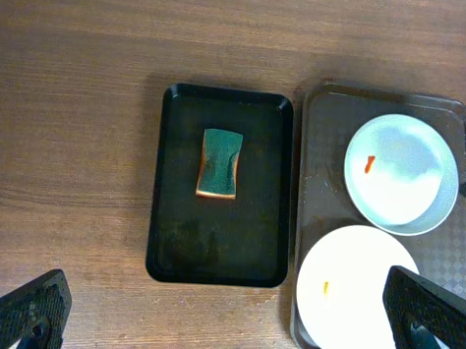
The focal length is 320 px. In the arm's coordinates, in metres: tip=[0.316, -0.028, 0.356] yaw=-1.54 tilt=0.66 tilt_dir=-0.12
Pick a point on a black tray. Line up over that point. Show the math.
Black tray: at (218, 244)
Spot straight below the gripper: (198, 245)
Gap right in the image ≈ 0.028 m
Gap up in the image ≈ 0.002 m
Image right, in the arm's axes = (cos(yaw), sin(yaw)) = (cos(-1.54), sin(-1.54)) = (0.031, -1.000)
Image up, in the arm's axes = (-sin(yaw), cos(yaw)) = (1.000, 0.031)
Move = gap right × image right + gap up × image up = 0.028 × (0.031, -1.000) + 0.002 × (1.000, 0.031) = (0.003, -0.028) m
Target = tip + move = (0.316, -0.028) + (0.003, -0.028) = (0.319, -0.056) m
Distance to move = √(0.003² + (-0.028)²) = 0.028 m
Lined up before the move (within 0.02 m)? 0.028 ≥ 0.02, so no
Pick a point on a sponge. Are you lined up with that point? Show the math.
Sponge: at (222, 141)
Spot straight below the gripper: (198, 245)
Gap right in the image ≈ 0.030 m
Gap up in the image ≈ 0.147 m
Image right, in the arm's axes = (cos(yaw), sin(yaw)) = (cos(-1.54), sin(-1.54)) = (0.031, -1.000)
Image up, in the arm's axes = (-sin(yaw), cos(yaw)) = (1.000, 0.031)
Move = gap right × image right + gap up × image up = 0.030 × (0.031, -1.000) + 0.147 × (1.000, 0.031) = (0.148, -0.025) m
Target = tip + move = (0.316, -0.028) + (0.148, -0.025) = (0.464, -0.053) m
Distance to move = √(0.148² + (-0.025)²) = 0.150 m
Lined up (within 0.02 m)? 0.150 ≥ 0.02, so no
